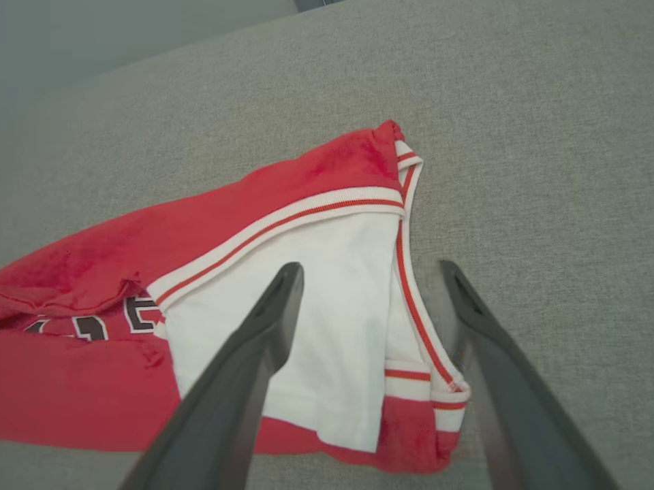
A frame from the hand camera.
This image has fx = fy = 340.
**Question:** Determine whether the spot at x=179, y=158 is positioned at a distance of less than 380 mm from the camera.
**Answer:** yes

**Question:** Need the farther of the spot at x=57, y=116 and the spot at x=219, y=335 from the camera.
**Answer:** the spot at x=57, y=116

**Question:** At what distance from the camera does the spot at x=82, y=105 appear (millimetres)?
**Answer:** 363 mm

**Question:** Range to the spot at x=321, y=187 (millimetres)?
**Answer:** 201 mm

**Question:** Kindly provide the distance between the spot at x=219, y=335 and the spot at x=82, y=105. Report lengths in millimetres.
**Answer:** 321 mm

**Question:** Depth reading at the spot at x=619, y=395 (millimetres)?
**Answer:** 126 mm

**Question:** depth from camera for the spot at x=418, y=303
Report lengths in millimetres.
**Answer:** 166 mm

